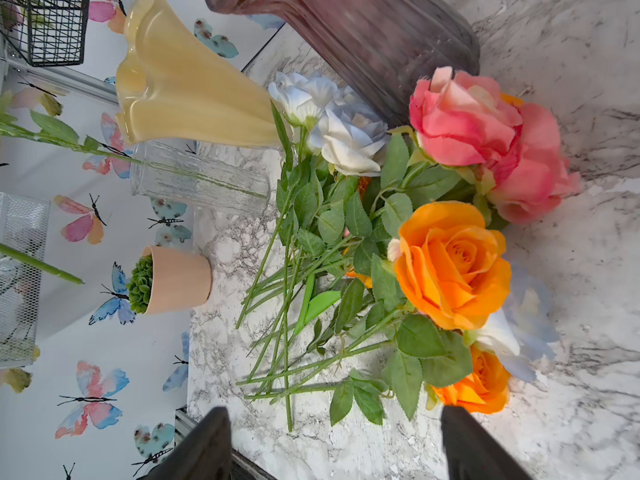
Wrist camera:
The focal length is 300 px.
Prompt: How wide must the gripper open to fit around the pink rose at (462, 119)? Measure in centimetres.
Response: 7.1

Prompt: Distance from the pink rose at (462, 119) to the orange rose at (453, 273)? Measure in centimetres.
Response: 9.1

